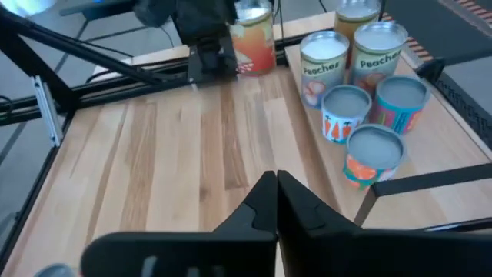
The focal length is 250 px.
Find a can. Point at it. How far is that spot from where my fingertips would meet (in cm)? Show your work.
Where the fingertips would meet: pixel (273, 182), depth ≈ 10.9 cm
Can: pixel (325, 45), depth ≈ 35.7 cm
Forward = object depth - fingertip depth = 35.7 - 10.9 = 24.8 cm
Right of the fingertips ≈ 9.9 cm
Down from the fingertips ≈ -15.5 cm
Distance = √(forward² + right² + down²) = √(24.8² + 9.9² + (-15.5)²) = 30.9 cm
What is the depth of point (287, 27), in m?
0.663
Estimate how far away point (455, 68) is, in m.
1.556
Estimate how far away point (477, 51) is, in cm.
161.6
